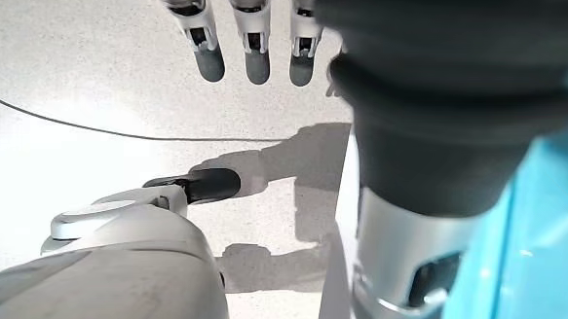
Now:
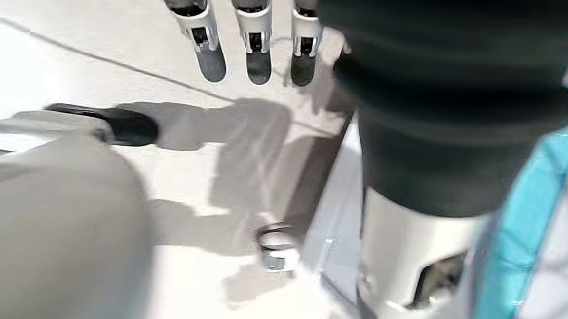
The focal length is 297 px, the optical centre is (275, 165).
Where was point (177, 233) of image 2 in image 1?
[273, 274]
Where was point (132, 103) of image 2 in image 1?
[210, 160]
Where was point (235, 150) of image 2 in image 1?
[308, 179]
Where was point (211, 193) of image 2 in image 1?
[295, 227]
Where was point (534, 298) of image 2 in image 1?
out of view
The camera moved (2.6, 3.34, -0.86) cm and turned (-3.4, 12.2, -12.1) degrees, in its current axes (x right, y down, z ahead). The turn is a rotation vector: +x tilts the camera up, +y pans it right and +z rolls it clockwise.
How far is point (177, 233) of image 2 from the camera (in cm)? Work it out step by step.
Same point in image 1: (273, 274)
Lens distortion: small
With the camera's turn undone = (273, 274) rotated by (3.4, -12.2, 12.1) degrees = (188, 248)
Parallax in y = 248 - 233 = 15 px
Pixels from centre = 248 - 165 = 83 px
Depth = (focal length * move down - pixels from centre * move ahead) / parallax = (297 * 3.34 - 83 * (-0.86)) / 15 = (991.98 - (-71.38)) / 15 = 1063.36 / 15 = 70.9 cm
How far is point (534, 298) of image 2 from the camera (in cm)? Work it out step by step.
Same point in image 1: out of view, so can't triangulate
Estimated depth ≈ 31.6 cm
